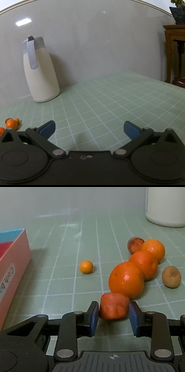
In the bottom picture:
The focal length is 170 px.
1. Would the tiny orange near [86, 266] go between two walls 4 centimetres apart? Return a boolean.
true
